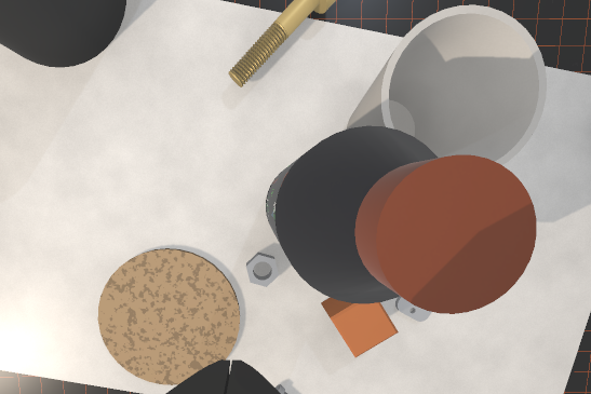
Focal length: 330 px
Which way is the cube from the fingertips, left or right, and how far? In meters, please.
right: 0.075

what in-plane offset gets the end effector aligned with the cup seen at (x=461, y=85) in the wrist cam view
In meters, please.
right: 0.114, up: 0.137

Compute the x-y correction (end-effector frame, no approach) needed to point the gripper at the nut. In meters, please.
right: 0.019, up: 0.029

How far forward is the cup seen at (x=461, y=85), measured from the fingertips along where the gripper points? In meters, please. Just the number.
0.021

